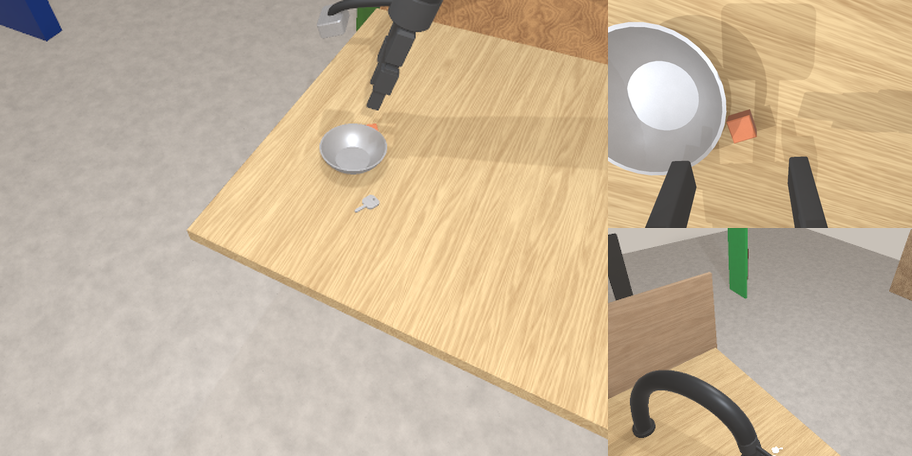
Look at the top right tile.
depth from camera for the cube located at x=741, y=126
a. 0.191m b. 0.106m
a
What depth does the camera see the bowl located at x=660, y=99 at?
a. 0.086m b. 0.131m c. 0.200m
c
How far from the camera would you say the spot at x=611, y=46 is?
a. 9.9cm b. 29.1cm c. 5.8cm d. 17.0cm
d
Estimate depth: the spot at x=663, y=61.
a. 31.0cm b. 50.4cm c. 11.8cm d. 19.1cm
d
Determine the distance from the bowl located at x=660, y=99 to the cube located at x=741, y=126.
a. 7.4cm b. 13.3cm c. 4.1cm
a
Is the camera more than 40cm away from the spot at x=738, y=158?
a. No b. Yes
a
